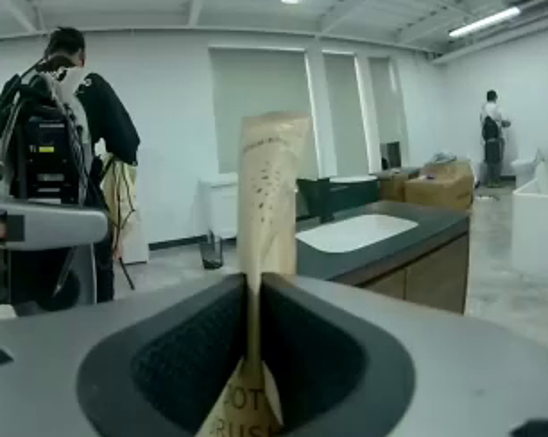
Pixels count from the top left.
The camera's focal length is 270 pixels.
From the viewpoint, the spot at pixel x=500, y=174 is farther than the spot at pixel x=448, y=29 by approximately 0.55 metres.
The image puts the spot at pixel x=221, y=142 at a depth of 3.36 metres.
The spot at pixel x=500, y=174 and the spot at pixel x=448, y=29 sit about 2.71 metres from each other.
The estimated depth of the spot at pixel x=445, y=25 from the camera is 3.08 metres.
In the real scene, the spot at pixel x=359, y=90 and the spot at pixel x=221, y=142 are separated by 2.62 metres, point to point.
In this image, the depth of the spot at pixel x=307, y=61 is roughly 3.64 metres.
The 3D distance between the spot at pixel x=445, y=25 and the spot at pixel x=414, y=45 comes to 0.94 metres.
